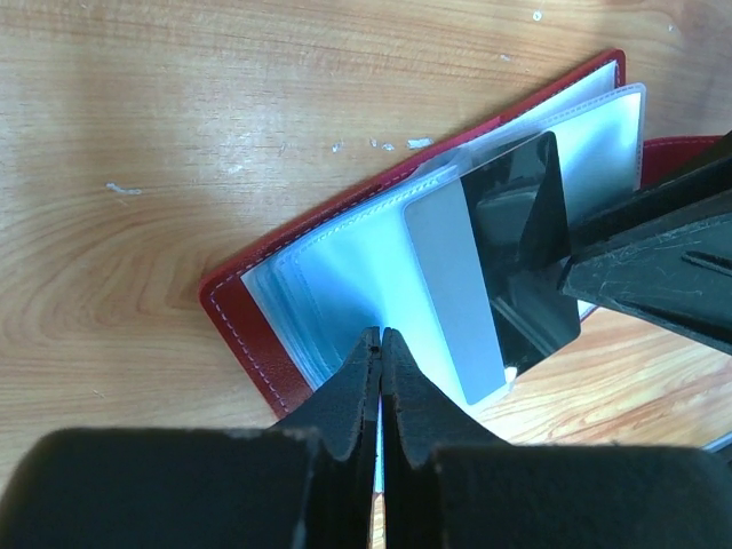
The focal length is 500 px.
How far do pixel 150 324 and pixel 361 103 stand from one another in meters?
0.08

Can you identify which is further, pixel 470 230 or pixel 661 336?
pixel 661 336

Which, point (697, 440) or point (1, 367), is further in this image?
point (697, 440)

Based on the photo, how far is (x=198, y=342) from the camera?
0.433 ft

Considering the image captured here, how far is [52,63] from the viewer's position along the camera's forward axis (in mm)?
97

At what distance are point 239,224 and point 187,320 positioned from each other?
0.03 metres

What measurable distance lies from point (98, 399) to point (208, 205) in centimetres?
5.6

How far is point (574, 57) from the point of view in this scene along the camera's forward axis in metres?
0.16

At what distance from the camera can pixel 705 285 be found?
0.14 m

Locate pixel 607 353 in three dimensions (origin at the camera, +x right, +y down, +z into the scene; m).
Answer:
(0.120, 0.040, 0.240)

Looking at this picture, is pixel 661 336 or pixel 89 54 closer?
pixel 89 54

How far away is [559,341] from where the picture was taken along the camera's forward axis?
18.3 cm

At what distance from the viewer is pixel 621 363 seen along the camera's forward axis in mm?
250

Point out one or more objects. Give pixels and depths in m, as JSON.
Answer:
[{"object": "grey credit card", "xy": [447, 292], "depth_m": 0.154}, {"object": "black credit card", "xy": [520, 240], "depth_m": 0.158}, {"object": "dark-red card holder", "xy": [246, 332], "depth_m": 0.135}]

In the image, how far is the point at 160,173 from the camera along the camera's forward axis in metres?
0.11

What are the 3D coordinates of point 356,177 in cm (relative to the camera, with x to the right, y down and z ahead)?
(-0.3, -2.7, 13.7)

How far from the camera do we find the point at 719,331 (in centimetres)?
15.0

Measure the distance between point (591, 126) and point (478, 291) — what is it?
66 mm
